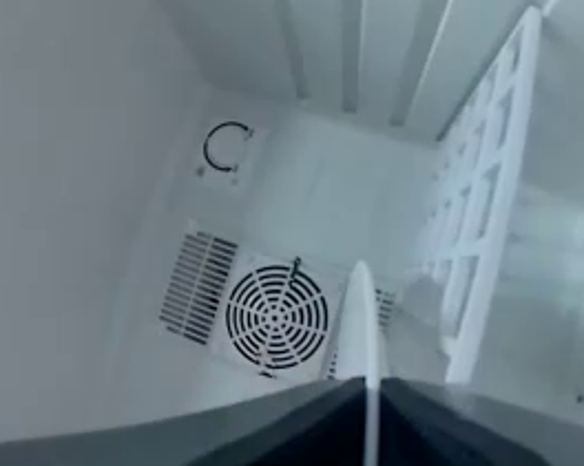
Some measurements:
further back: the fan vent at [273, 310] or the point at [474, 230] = fan vent at [273, 310]
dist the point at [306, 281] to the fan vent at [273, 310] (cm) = 3.4
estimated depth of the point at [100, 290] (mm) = 242
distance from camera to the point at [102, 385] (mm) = 258
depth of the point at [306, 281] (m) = 0.263
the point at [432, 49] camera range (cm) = 15.4
